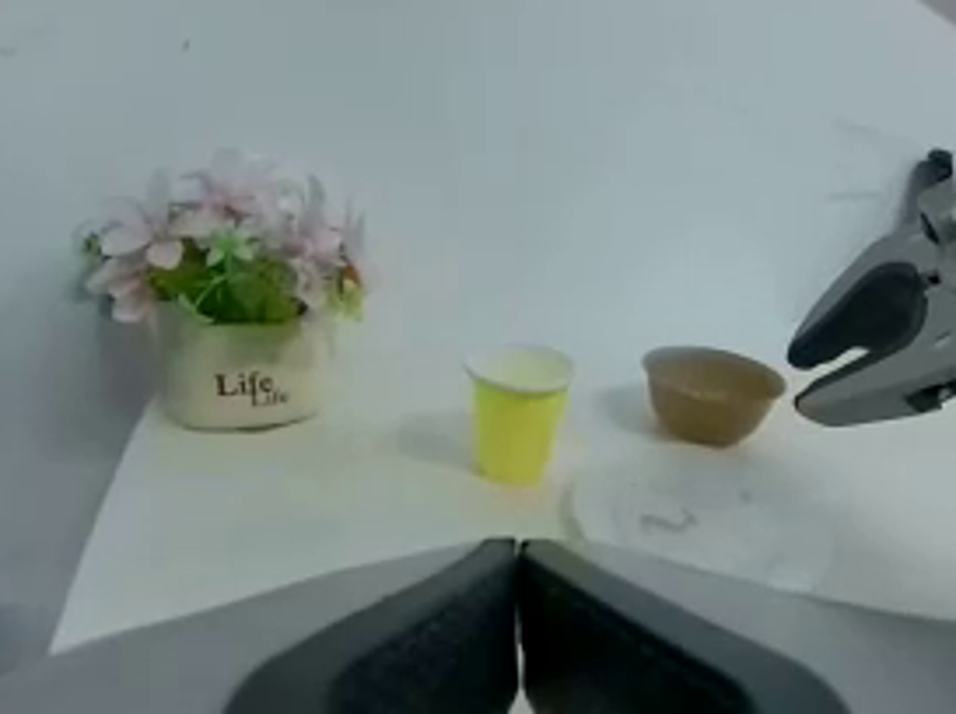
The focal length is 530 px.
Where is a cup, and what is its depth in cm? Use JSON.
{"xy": [523, 404], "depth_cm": 30.9}
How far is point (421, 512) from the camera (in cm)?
29.4
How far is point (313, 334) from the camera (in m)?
0.374
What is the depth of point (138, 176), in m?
0.382
